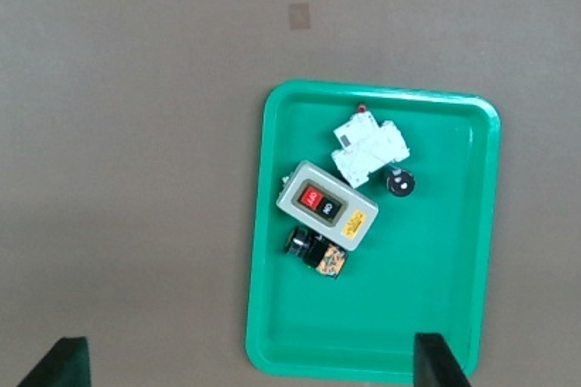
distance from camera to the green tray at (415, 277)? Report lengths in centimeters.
63.6 centimeters.
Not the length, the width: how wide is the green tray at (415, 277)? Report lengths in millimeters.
261 millimeters.
